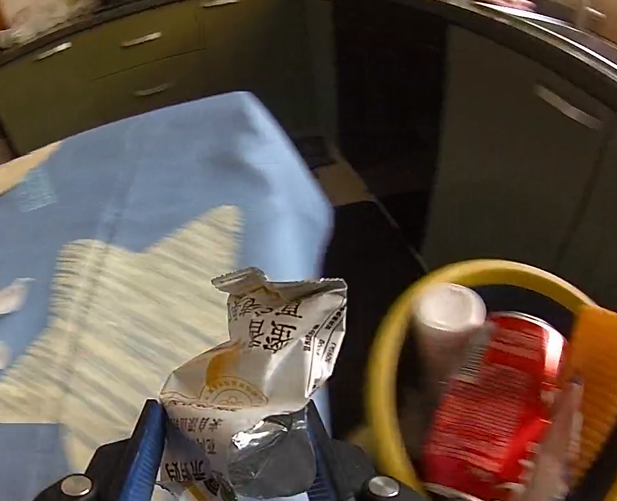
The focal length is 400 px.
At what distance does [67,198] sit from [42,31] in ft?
4.95

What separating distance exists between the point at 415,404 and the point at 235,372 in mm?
180

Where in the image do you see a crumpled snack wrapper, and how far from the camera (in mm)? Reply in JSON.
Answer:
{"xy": [258, 370], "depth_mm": 111}

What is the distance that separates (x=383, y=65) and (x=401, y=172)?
0.31m

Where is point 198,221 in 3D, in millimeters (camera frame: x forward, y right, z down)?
(282, -80, -22)

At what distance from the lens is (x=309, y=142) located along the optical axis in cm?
168.1

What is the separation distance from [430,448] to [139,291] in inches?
7.97

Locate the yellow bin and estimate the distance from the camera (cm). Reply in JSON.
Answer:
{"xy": [387, 344], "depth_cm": 25.7}

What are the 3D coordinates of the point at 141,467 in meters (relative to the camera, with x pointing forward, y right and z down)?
(0.074, -0.036, 0.049)

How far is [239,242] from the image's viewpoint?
0.27 metres

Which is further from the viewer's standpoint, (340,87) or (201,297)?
(340,87)

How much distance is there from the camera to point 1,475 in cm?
14.0

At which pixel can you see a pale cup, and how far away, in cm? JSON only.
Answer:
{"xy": [451, 312], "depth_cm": 25.6}

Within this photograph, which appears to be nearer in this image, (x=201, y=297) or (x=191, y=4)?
(x=201, y=297)

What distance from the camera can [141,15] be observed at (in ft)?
3.81

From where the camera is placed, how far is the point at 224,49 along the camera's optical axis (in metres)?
1.35

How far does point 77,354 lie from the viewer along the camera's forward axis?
201 millimetres

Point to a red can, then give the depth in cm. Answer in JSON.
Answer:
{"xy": [497, 395], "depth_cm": 19.4}

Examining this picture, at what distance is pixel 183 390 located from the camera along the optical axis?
0.11 meters

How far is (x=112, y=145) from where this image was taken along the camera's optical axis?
35.7cm

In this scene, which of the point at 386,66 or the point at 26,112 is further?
the point at 26,112
